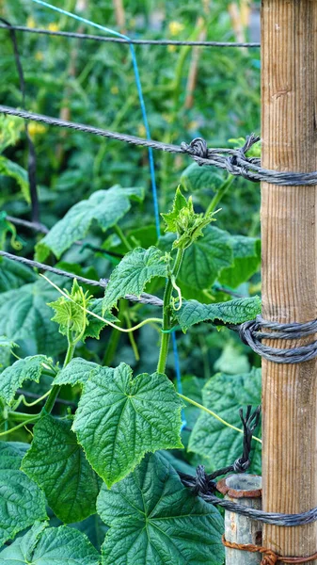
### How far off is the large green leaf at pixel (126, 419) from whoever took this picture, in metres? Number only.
1.25

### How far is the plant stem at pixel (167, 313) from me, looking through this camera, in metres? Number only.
1.29

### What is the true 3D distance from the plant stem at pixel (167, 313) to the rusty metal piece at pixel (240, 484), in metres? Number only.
0.19

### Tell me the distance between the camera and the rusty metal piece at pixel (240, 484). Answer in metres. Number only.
1.28

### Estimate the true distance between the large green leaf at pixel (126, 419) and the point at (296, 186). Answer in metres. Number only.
0.29

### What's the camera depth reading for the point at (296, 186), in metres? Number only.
1.15

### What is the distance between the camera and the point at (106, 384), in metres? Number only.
1.27

